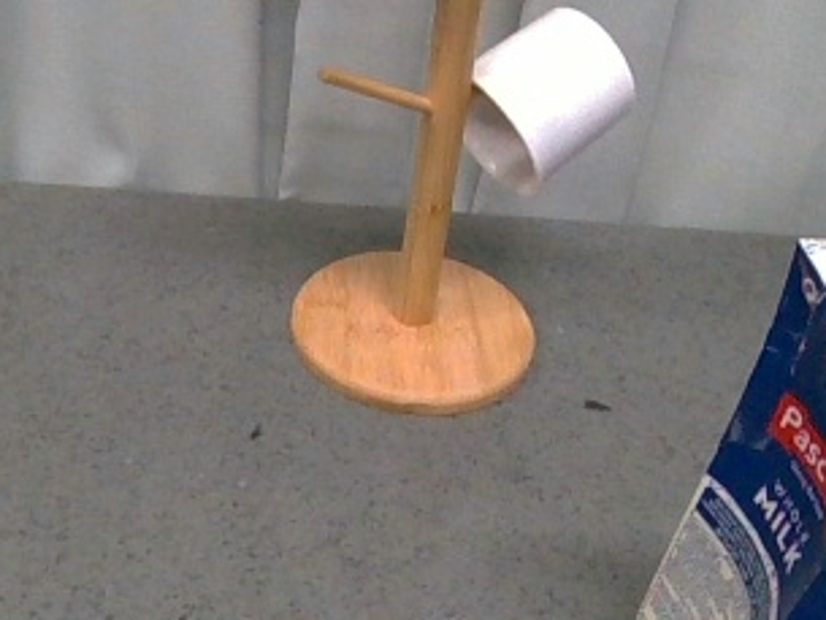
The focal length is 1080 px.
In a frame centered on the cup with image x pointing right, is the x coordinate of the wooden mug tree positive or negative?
negative
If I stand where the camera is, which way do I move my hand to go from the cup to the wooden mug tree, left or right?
left
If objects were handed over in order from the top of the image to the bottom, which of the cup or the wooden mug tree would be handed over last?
the wooden mug tree
